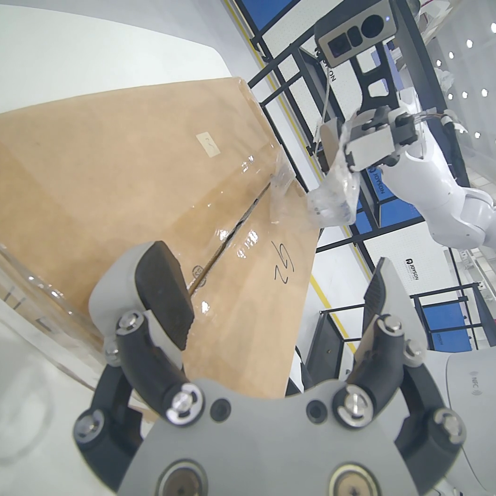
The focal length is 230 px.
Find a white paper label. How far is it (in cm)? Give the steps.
Position in the image: (205, 138)
Endpoints: (201, 133), (215, 155)
Apparent span = sqrt((215 - 201)**2 + (155 - 133)**2) = 26 px
Physical span ~ 2.1 cm
Depth = focal length * physical span / apparent span = 230 * 2.1 / 26 = 18.6 cm
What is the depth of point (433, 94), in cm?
66.6
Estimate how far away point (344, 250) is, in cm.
292.7
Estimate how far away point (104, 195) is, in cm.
11.0
